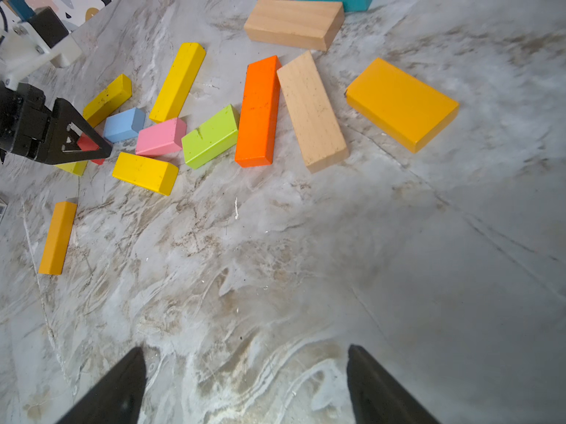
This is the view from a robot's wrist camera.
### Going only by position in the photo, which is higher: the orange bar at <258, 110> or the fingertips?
The orange bar at <258, 110>

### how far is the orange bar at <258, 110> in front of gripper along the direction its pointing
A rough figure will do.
Approx. 16 centimetres

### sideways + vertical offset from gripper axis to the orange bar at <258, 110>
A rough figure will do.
Right: 1 centimetre / up: 7 centimetres

